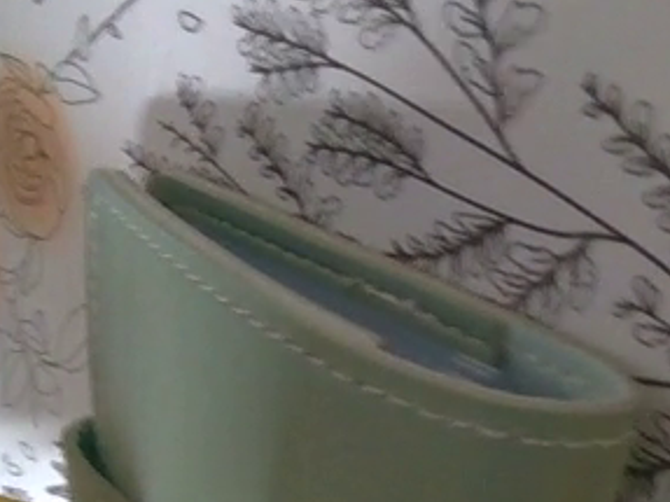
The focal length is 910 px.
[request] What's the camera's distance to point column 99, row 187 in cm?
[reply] Point column 99, row 187 sits about 11.6 centimeters away.
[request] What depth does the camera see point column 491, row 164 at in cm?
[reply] Close to 8.9 centimeters.
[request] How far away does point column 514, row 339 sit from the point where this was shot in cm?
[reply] Depth: 8.9 centimeters.
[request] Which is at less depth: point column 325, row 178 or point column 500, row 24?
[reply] Point column 500, row 24 is closer.
